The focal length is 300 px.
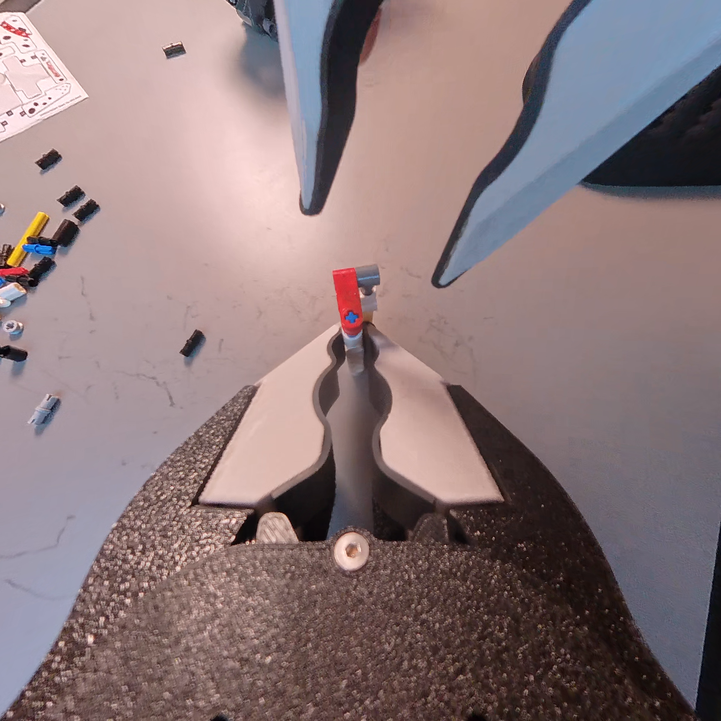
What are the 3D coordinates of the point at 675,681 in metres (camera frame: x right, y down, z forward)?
(0.128, 0.130, 0.122)

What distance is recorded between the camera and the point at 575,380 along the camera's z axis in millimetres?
160

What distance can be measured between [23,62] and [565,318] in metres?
0.444

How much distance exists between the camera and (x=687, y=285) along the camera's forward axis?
173 millimetres

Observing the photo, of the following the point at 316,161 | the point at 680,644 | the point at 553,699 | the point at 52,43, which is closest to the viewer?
the point at 553,699

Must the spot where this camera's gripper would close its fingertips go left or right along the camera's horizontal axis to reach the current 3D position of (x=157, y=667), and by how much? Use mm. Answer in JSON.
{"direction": "left", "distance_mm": 27}

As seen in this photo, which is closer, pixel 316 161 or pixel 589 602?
pixel 589 602

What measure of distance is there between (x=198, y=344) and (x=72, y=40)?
0.998ft

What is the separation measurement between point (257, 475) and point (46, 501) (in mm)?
159

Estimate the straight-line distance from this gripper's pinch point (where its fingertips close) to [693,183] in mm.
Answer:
233

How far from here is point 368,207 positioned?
0.195 m

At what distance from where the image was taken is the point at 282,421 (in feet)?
0.274

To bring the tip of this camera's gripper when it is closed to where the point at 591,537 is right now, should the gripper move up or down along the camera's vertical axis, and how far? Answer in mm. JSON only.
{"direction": "down", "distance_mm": 48}

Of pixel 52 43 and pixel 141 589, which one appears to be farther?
pixel 52 43

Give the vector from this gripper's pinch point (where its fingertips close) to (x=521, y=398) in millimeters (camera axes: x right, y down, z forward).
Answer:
(84, 34, 5)

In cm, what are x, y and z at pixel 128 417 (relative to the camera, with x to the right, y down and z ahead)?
(-12.3, 3.0, 16.0)

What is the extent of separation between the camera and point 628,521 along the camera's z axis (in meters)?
0.140

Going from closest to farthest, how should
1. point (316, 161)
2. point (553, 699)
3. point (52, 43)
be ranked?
point (553, 699) < point (316, 161) < point (52, 43)

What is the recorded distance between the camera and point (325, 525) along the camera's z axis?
143 millimetres

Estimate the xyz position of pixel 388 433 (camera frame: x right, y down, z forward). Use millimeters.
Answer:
(8, 19, 80)

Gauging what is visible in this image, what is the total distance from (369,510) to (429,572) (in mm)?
102

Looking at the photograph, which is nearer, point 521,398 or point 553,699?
point 553,699

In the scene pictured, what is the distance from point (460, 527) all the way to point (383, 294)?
13.8 centimetres

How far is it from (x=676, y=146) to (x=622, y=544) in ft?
0.734

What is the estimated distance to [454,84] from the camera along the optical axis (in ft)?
0.737

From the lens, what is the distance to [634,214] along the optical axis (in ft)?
0.616

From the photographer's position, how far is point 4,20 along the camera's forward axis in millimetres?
254
